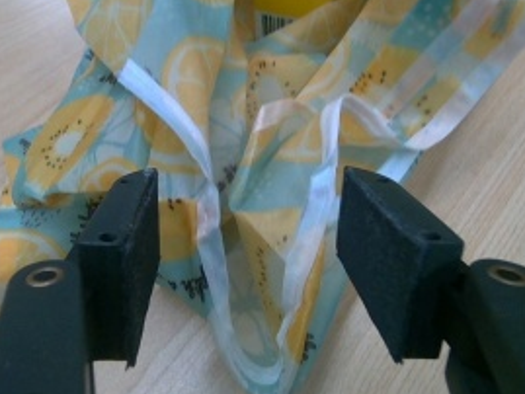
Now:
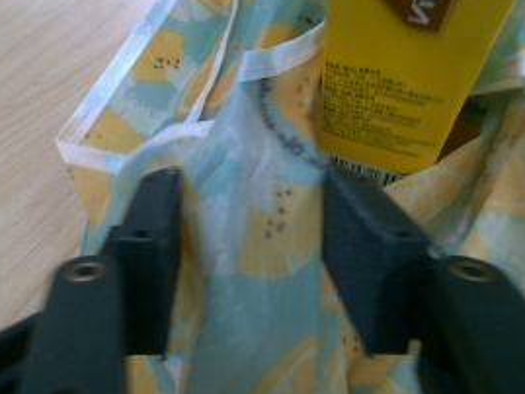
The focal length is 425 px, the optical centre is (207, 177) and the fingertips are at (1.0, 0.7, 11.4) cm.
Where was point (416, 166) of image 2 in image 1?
[316, 5]
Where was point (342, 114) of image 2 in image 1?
out of view
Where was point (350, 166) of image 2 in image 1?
[276, 22]
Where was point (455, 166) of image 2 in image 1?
[346, 4]
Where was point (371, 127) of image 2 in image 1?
out of view
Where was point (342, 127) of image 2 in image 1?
out of view
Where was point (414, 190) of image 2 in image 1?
[312, 21]
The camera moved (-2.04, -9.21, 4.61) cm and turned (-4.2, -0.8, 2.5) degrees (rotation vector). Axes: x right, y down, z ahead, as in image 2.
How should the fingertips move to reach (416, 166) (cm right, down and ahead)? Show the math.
In image 1: (316, 5)
Lens distortion: small
Without the rotation = (316, 5) rotated by (4.2, 0.8, -2.5) degrees = (318, -38)
Shift in y = -38 - 166 = -204 px
Pixels from centre = -38 - 177 = -215 px
Depth = (focal length × move down - pixels from centre × move ahead) / shift = (425 × (-9.21) - (-215) × 4.61) / (-204) = (-3914.25 - (-991.15)) / (-204) = -2923.1 / (-204) = 14.3 cm
Right of the camera = (x - centre x) × depth / focal length = (416 - 207) × 14.3 / 425 = 7.0 cm
Down from the camera = (y - centre y) × depth / focal length = (166 - 177) × 14.3 / 425 = -0.4 cm
From the fingertips = (right, down, depth) - fingertips = (7.0, -0.4, 14.3) - (1.0, 0.7, 11.4) = (6.0, -1.1, 2.9) cm
Between the fingers? no
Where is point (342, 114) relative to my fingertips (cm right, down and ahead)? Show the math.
In image 1: out of view, so can't triangulate
Depth ≈ 13.7 cm
Right of the camera = (x - centre x) × depth / focal length = (342 - 207) × 13.7 / 425 = 4.4 cm
Down from the camera = (y - centre y) × depth / focal length = (114 - 177) × 13.7 / 425 = -2.0 cm
From the fingertips = (right, down, depth) - fingertips = (4.4, -2.0, 13.7) - (1.0, 0.7, 11.4) = (3.4, -2.7, 2.3) cm
Between the fingers? no
